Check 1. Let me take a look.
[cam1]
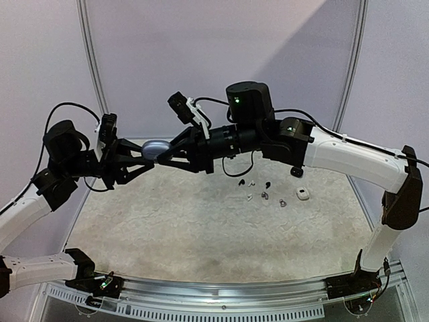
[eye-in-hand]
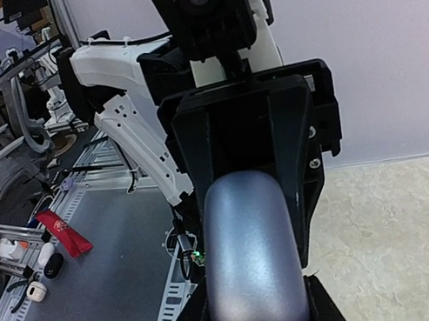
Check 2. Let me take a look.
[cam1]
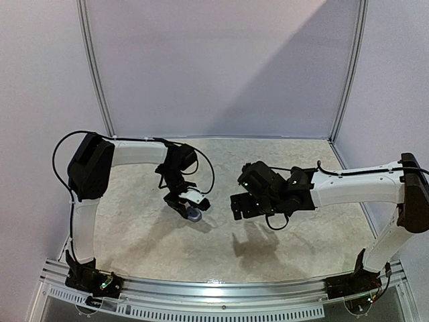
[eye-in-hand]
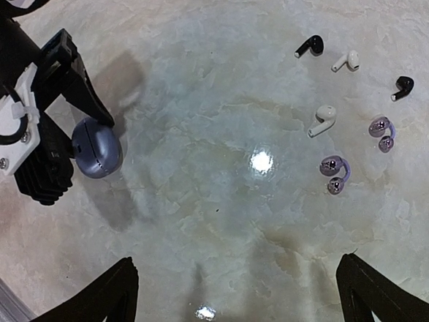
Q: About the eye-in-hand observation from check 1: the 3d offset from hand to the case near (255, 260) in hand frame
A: 0.001 m to the left / 0.032 m up / 0.014 m back.
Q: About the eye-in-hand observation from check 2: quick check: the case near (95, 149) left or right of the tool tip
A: Left.
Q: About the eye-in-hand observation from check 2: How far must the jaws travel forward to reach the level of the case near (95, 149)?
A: 0.122 m.
